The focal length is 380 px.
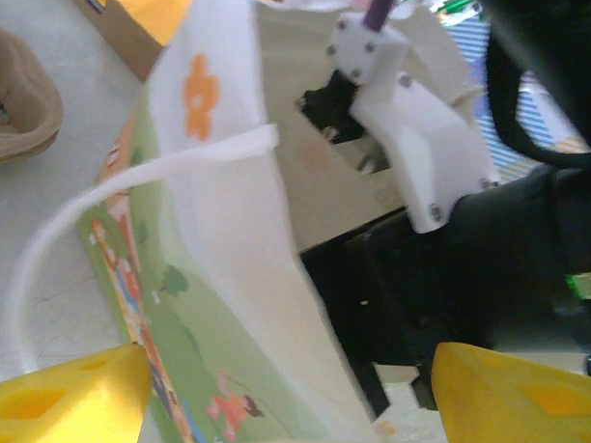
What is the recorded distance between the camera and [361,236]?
0.119 metres

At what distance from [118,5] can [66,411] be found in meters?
0.372

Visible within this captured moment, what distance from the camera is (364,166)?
0.149m

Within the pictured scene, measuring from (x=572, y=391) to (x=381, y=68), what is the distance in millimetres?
105

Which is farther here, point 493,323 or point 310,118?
point 310,118

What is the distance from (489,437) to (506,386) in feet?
0.034

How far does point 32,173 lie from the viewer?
294 mm

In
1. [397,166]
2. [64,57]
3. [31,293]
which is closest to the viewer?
[397,166]

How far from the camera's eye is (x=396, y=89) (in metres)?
0.139

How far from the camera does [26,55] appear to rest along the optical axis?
10.51 inches

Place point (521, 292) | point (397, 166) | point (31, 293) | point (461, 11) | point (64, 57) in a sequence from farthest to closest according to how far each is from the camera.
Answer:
1. point (461, 11)
2. point (64, 57)
3. point (31, 293)
4. point (397, 166)
5. point (521, 292)

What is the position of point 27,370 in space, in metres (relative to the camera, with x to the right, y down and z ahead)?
(-0.184, 0.102, 0.254)

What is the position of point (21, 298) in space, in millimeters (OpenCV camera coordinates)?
(-196, 55, 265)

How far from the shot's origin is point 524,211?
0.355ft

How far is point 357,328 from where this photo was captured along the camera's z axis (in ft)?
0.414

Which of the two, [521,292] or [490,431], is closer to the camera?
[490,431]

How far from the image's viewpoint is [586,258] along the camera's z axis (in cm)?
9.5

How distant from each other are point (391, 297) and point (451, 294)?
0.025 metres

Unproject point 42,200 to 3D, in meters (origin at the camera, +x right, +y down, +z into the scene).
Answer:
(-0.200, -0.017, 0.292)

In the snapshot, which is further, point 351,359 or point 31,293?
point 31,293

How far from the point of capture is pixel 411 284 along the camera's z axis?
0.395 feet

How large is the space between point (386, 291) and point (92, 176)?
0.296 meters

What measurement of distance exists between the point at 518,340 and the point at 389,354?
1.53 inches
